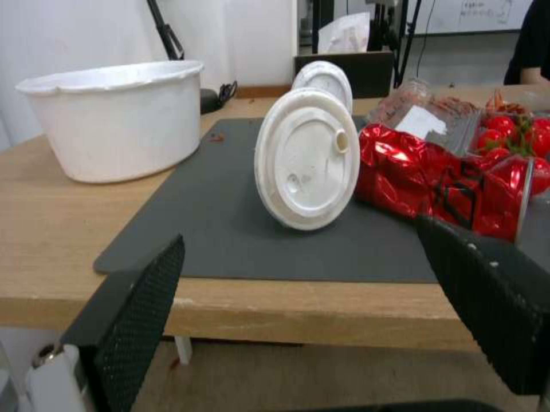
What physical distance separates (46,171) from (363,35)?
0.669m

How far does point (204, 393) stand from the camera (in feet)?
3.294

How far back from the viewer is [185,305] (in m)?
0.191

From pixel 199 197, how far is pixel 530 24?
6.965 feet

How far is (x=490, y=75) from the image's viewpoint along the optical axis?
2585mm

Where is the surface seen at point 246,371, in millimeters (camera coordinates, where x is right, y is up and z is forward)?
(-105, -461, 1060)

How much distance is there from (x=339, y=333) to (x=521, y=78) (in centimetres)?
210.9

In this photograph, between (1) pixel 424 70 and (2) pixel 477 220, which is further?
(1) pixel 424 70

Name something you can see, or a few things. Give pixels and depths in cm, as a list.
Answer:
- can [447, 182]: 22.4 cm

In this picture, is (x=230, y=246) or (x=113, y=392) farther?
(x=230, y=246)

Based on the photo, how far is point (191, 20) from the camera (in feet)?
2.424

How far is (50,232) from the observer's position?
27.7cm

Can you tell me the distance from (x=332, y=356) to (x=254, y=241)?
0.966m

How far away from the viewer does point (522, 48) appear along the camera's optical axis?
1599 mm

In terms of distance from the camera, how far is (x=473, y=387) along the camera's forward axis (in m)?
0.964

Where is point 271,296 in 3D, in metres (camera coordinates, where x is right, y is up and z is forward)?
(-0.002, -0.045, 0.191)

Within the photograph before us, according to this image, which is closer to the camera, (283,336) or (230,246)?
(283,336)

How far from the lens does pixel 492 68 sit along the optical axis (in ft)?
8.401
